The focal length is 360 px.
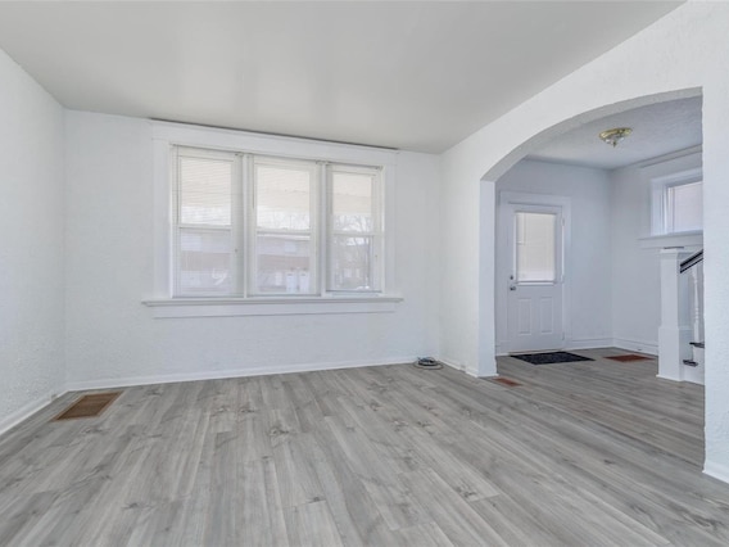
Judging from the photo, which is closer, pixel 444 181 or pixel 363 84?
pixel 363 84

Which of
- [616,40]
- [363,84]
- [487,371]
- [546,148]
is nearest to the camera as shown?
[616,40]

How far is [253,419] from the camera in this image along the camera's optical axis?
272 cm

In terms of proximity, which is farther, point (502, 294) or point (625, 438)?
point (502, 294)

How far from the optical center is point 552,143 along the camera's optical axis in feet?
14.3

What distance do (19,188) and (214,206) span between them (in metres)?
1.53

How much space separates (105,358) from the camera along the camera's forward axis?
3.48 meters

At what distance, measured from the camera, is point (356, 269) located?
4.42 m

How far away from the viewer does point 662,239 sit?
16.0 feet

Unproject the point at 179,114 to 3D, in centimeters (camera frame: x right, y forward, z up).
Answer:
(-183, 352, 156)

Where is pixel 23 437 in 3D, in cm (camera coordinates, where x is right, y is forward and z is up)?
(-229, 241, -110)

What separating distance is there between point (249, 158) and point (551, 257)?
442 cm

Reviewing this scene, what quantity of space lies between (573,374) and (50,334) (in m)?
5.20

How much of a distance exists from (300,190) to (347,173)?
628 millimetres

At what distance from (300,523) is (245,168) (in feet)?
11.3

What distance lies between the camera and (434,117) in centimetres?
354

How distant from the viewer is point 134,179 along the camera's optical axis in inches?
141

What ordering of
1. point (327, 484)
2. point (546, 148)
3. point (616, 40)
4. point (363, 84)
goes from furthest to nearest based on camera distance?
point (546, 148) > point (363, 84) > point (616, 40) > point (327, 484)

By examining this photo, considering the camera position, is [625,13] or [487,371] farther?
[487,371]

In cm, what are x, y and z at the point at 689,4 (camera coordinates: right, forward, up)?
(185, 201, 153)

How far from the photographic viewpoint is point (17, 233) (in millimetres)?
2666

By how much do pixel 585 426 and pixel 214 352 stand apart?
3.45m

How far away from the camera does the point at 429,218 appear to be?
15.2ft
